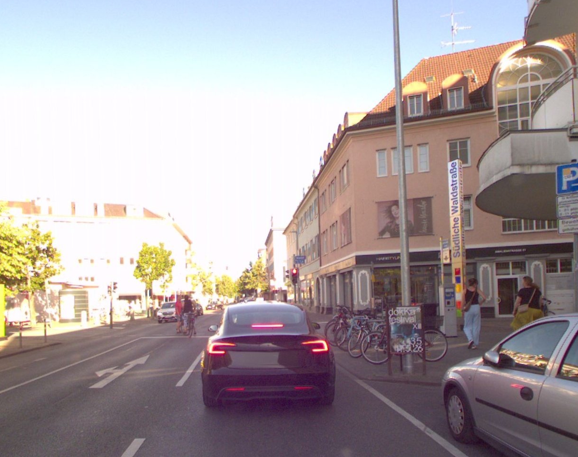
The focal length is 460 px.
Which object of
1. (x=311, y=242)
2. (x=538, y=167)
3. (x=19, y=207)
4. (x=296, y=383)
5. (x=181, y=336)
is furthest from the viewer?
(x=19, y=207)

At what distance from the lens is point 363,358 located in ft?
35.1

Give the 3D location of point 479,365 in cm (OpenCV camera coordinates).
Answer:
(178, 130, 445)

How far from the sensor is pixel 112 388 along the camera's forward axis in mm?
7410

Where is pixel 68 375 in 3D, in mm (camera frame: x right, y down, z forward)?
(-4659, 3027, 8956)

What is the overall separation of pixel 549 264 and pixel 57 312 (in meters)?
38.4

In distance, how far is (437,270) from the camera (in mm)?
26959

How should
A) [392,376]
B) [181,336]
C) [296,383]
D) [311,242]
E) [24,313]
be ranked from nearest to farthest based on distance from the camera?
1. [296,383]
2. [392,376]
3. [181,336]
4. [24,313]
5. [311,242]

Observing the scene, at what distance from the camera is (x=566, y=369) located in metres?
3.43

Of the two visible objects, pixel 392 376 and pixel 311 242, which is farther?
pixel 311 242

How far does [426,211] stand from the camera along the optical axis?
27.3 m

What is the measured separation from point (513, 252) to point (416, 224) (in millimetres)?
5119

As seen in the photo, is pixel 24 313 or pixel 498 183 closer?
pixel 498 183

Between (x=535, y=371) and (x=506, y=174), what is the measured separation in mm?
6722

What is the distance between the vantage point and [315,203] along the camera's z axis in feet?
142

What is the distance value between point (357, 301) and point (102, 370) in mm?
19815

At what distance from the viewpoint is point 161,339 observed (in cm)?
1723

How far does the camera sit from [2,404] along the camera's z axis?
6383 mm

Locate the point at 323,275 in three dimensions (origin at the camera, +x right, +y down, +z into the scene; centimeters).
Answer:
(267, 403, 3913)

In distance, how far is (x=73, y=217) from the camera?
7697cm

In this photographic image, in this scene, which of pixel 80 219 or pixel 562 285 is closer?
pixel 562 285

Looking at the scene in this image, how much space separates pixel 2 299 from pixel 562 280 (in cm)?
2725

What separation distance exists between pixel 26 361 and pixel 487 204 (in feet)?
44.3
